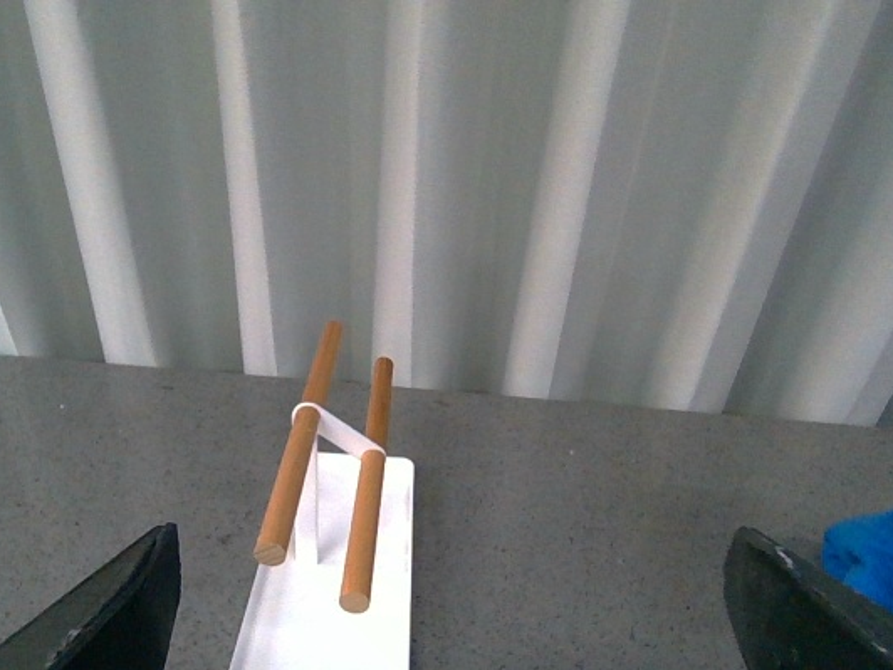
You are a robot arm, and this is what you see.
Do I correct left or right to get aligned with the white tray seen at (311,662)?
For the white tray seen at (311,662), it's left.
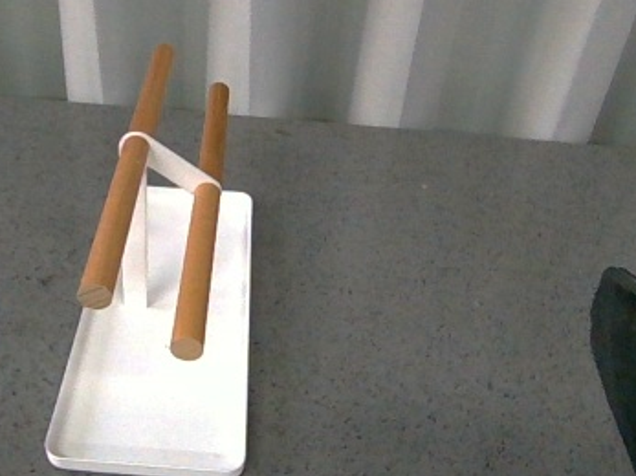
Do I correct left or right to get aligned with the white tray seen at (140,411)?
For the white tray seen at (140,411), it's left.
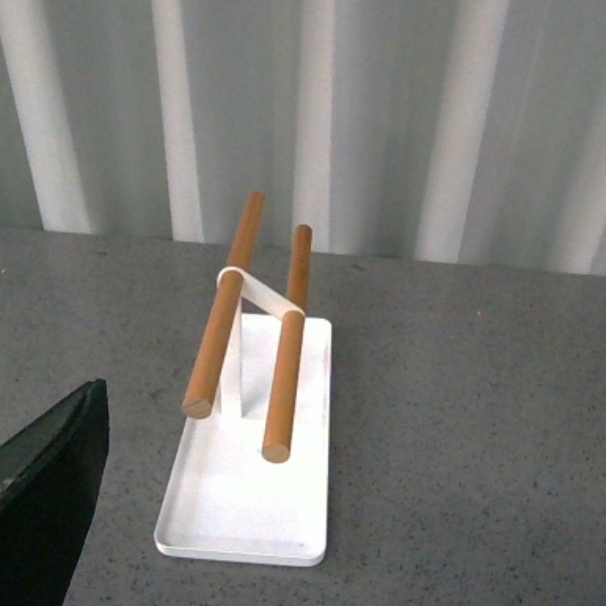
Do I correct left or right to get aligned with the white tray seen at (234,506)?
For the white tray seen at (234,506), it's left.
